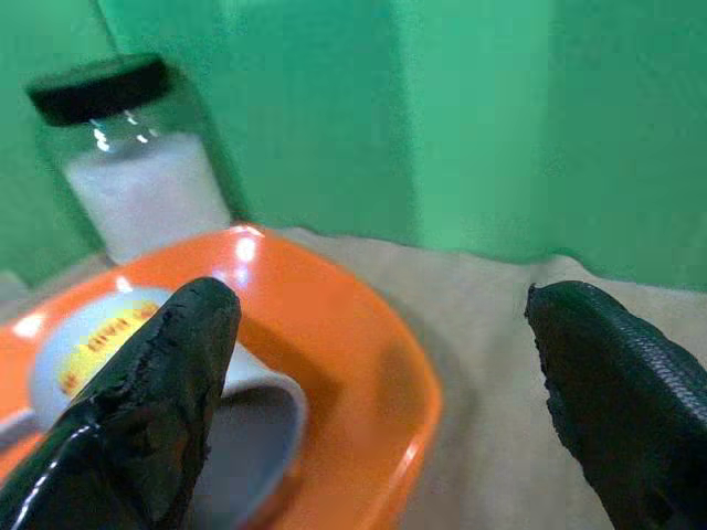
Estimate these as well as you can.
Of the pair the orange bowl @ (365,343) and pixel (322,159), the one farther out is pixel (322,159).
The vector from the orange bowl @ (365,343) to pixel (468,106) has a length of 0.136 m.
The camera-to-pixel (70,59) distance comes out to 0.354 m.
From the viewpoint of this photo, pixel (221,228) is 0.382 m away.
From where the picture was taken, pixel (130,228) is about 0.328 m away.
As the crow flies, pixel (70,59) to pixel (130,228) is 0.150 m.
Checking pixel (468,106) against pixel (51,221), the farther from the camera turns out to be pixel (51,221).
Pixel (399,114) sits 0.260 m from the camera.
